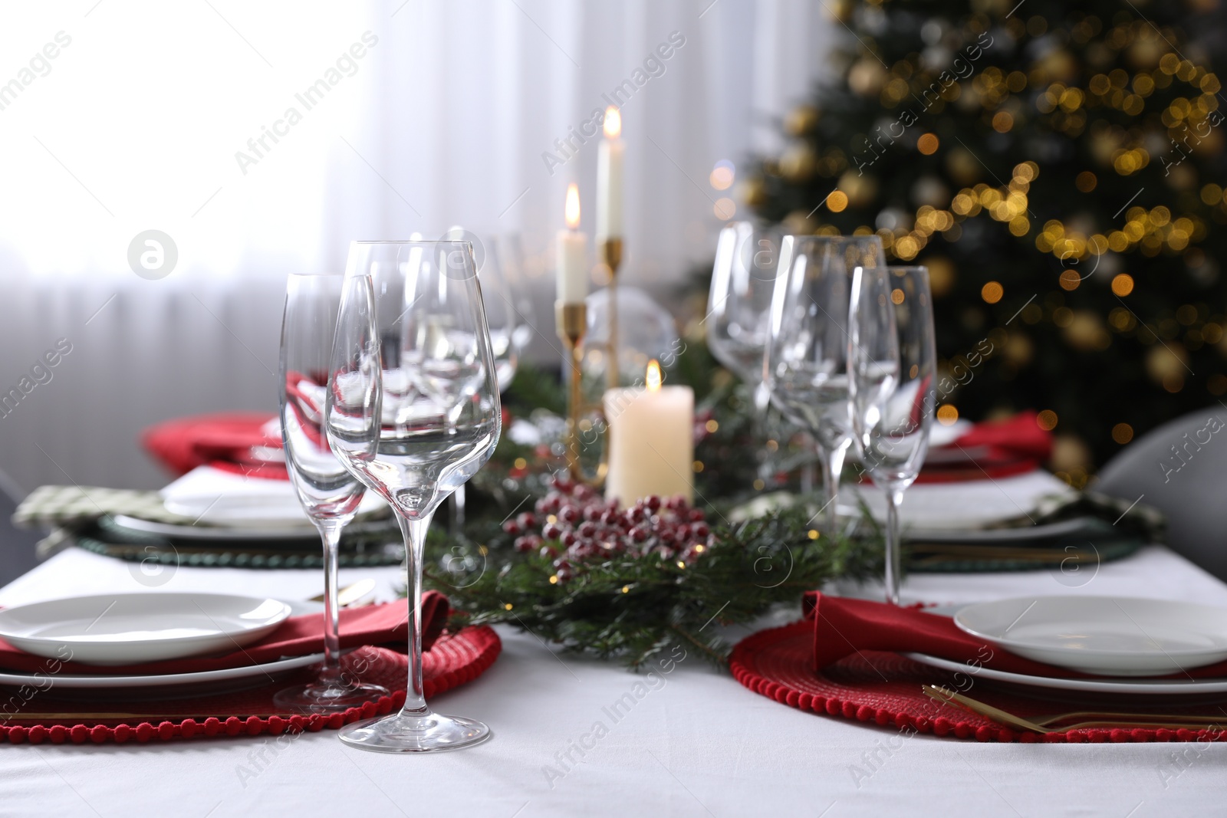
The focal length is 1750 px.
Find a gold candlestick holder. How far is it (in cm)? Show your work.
Location: (574, 361)
Edge pixels: (572, 304), (577, 481)
Size in the image = sqrt((577 - 572)^2 + (481 - 304)^2) = 177 px
Physical size ≈ 13.6 cm
Depth = focal length * physical size / size in the image = 1750 * 13.6 / 177 = 134.5 cm
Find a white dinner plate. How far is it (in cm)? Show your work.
Location: (239, 531)
Edge pixels: (112, 519), (399, 533)
Size in the image = sqrt((399 - 112)^2 + (533 - 519)^2) = 287 px
Physical size ≈ 20.3 cm
Depth = focal length * physical size / size in the image = 1750 * 20.3 / 287 = 123.8 cm
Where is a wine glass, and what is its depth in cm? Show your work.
Location: (414, 425)
Edge pixels: (410, 244), (414, 748)
Size in the image = sqrt((414 - 410)^2 + (748 - 244)^2) = 504 px
Physical size ≈ 26.1 cm
Depth = focal length * physical size / size in the image = 1750 * 26.1 / 504 = 90.6 cm
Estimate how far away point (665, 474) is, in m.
1.285
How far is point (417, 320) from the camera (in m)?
0.904
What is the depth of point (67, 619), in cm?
99.5
